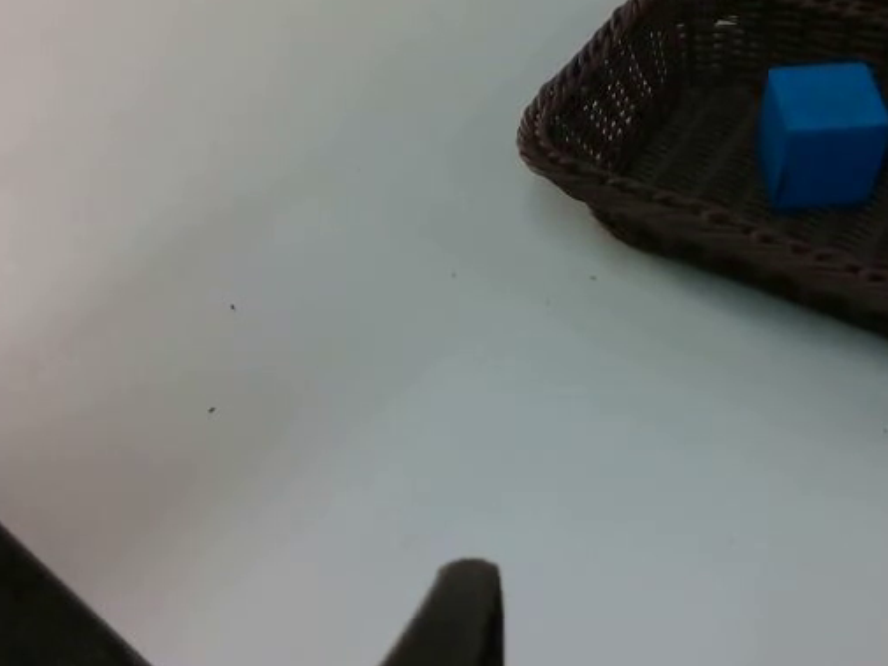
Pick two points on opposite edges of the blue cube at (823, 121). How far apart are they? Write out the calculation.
Real size ≈ 6.9 cm
Edge pixels: (820, 66), (829, 206)
Size in the image = √((829 - 820)² + (206 - 66)²) = 140 px
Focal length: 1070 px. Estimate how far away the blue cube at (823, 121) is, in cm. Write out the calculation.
Distance = focal length × real size / size in the image = 1070 × 6.9 / 140 = 52.7 cm
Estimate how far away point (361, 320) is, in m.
0.536
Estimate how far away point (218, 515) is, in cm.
46.6
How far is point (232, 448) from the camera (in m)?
0.488
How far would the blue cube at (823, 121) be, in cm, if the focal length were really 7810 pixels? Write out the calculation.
Distance = focal length × real size / size in the image = 7810 × 6.9 / 140 = 384.9 cm
